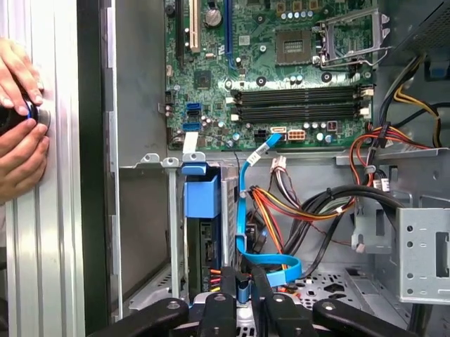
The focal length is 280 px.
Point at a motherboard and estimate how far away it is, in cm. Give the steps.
Location: (249, 77)
Endpoints: (166, 75), (374, 75)
Span in the image = 374 - 166 = 208 px
Actual span: about 24.6 cm
Distance = focal length * actual span / span in the image = 280 * 24.6 / 208 = 33.1 cm
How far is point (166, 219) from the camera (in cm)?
36.4
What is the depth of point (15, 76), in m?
0.363
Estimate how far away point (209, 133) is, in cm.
34.5
